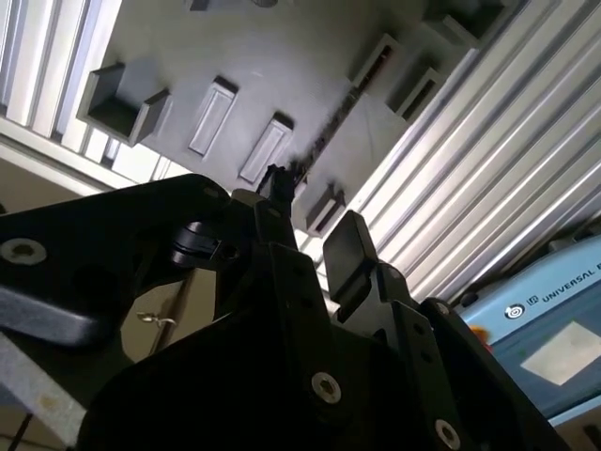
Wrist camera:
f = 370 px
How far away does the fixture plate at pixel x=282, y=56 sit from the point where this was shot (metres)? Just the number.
0.250
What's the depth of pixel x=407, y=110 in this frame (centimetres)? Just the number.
25.2
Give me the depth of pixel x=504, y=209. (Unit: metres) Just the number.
0.318
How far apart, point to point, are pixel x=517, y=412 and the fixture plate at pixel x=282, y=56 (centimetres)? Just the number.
23.7
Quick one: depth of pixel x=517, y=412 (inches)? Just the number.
3.1
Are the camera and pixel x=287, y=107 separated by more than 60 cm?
no
